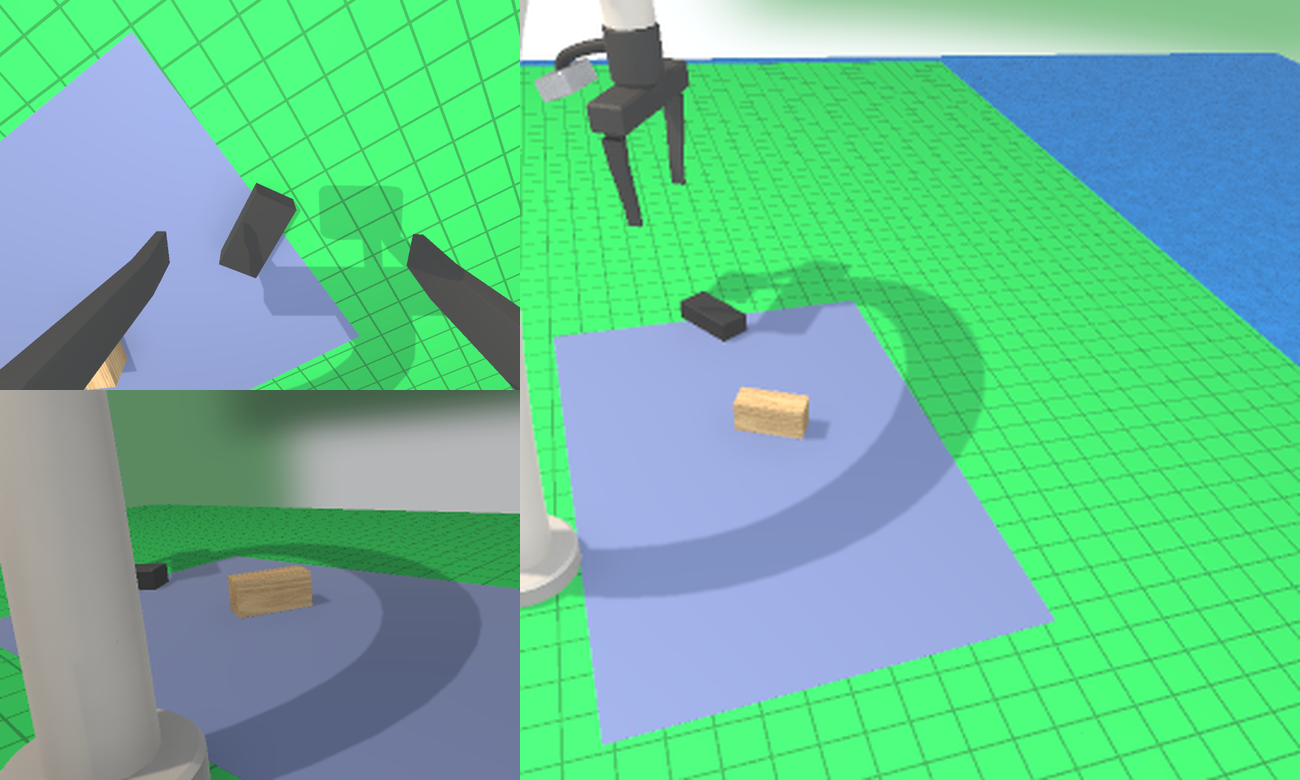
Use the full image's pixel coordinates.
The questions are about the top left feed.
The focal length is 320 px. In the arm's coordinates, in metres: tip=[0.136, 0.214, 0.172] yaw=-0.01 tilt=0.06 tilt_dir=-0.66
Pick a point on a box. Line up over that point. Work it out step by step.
Box: at (257, 231)
Spot straight below the gripper: (269, 156)
Gap right in the image ≈ -0.011 m
Gap up in the image ≈ -0.057 m
Image right, in the arm's axes = (cos(yaw), sin(yaw)) = (cos(-0.01), sin(-0.01)) = (1.000, -0.010)
Image up, in the arm's axes = (-sin(yaw), cos(yaw)) = (0.010, 1.000)
Move = gap right * image right + gap up * image up = -0.011 * (1.000, -0.010) + (-0.057) * (0.010, 1.000) = (-0.012, -0.057) m
Goal = tip + move = (0.136, 0.214) + (-0.012, -0.057) = (0.124, 0.157) m
Length of the move = sqrt((-0.012)^2 + (-0.057)^2) = 0.058 m
Lined up already (within 0.02 m)? 0.058 >= 0.02, so no
